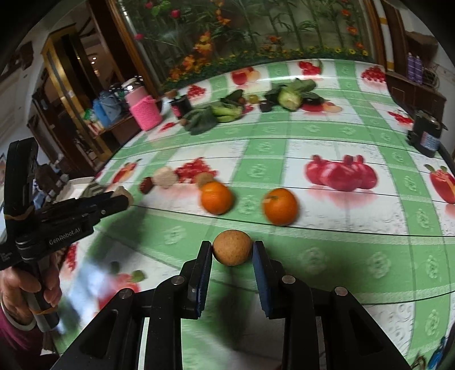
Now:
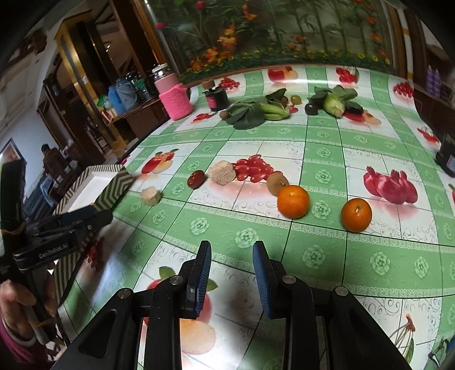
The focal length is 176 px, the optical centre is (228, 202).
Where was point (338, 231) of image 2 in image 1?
[263, 225]
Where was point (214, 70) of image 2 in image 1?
[192, 77]
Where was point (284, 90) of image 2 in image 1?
[241, 91]
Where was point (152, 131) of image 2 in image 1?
[125, 143]
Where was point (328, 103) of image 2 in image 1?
[281, 97]
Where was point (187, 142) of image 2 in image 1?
[149, 151]
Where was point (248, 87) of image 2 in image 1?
[213, 92]
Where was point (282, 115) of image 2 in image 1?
[233, 115]
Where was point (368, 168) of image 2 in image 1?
[314, 156]
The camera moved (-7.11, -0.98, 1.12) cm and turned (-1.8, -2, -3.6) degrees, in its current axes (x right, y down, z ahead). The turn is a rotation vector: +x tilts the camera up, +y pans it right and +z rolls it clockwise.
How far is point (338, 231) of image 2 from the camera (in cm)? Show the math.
In image 1: (263, 225)
Lens distortion: too large to triangulate
Estimated depth ≈ 14.3 cm
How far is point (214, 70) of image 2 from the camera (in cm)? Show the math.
In image 1: (192, 77)
Lens distortion: too large to triangulate
Estimated depth ≈ 104.2 cm
